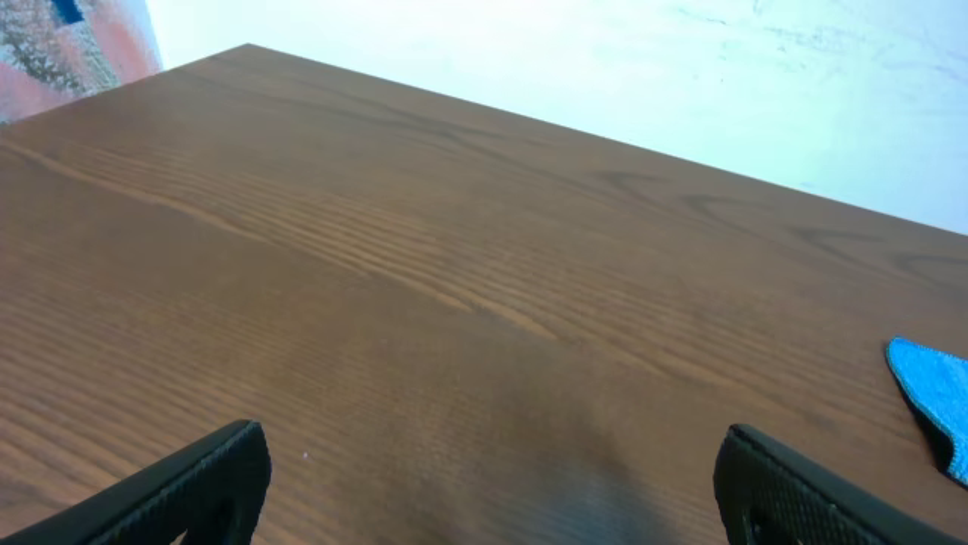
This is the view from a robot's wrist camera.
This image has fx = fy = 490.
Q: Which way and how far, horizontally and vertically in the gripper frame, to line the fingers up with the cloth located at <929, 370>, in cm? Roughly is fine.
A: right: 32 cm, down: 14 cm
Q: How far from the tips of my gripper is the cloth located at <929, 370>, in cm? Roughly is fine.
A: 41 cm
